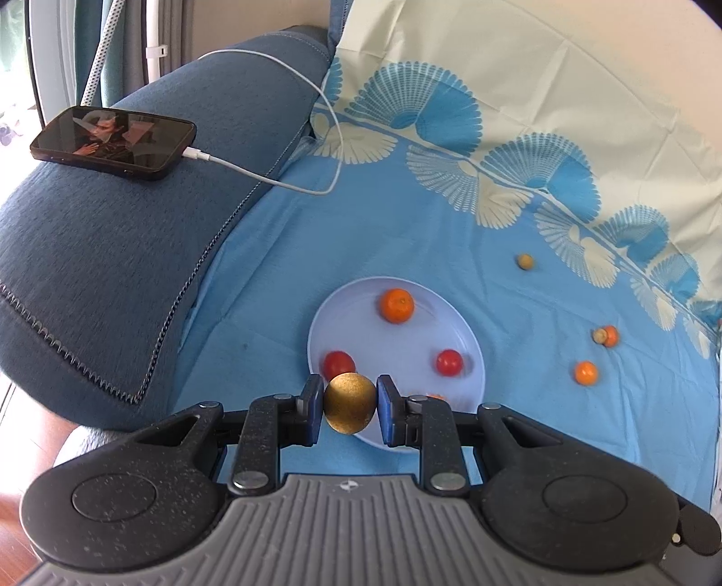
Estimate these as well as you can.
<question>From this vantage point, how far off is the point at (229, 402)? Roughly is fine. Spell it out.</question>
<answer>Two hundred eighty-four millimetres.</answer>
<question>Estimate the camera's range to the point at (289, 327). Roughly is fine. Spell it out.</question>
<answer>Three hundred thirty-nine millimetres.</answer>
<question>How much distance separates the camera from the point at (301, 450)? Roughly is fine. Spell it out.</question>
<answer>Two hundred seventy-eight millimetres.</answer>
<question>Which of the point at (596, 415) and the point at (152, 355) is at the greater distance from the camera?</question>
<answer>The point at (596, 415).</answer>
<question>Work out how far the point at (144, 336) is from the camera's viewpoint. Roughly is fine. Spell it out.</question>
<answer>Two hundred thirty-four millimetres.</answer>
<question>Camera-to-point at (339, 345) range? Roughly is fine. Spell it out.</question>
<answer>Three hundred forty millimetres.</answer>
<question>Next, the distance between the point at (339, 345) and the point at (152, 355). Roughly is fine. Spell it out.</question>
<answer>One hundred eighty-two millimetres.</answer>
